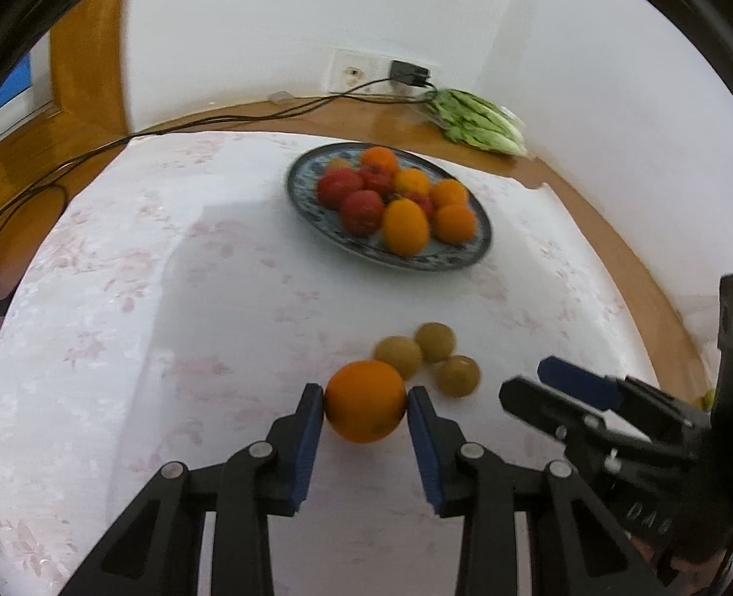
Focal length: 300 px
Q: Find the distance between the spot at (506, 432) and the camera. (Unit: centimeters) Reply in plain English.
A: Close to 15.2 centimeters.
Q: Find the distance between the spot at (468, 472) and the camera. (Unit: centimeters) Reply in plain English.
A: Close to 6.8 centimeters.
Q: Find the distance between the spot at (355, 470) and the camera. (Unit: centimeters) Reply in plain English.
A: Close to 12.3 centimeters.
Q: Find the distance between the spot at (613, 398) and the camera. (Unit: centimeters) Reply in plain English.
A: Close to 11.9 centimeters.
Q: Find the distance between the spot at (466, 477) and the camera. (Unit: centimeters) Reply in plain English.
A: Close to 6.7 centimeters.
